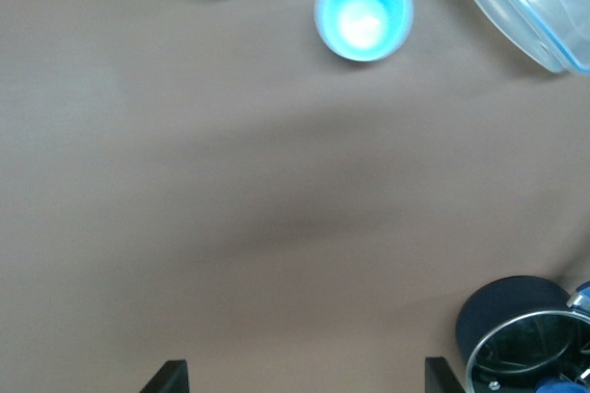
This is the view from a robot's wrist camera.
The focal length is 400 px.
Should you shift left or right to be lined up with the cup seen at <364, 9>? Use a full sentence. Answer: Compared with the jaws, the cup seen at <364, 9> is off to the right.
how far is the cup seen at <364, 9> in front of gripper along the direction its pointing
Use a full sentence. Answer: The gripper's remaining advance to be level with the cup seen at <364, 9> is 10.6 in.
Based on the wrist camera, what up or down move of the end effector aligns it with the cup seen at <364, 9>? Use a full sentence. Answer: Looking through the wrist camera, the vertical separation between the gripper's forward line and the cup seen at <364, 9> is 9.4 in up.
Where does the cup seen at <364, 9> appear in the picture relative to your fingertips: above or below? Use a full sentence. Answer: The cup seen at <364, 9> appears above the fingertips in the picture.
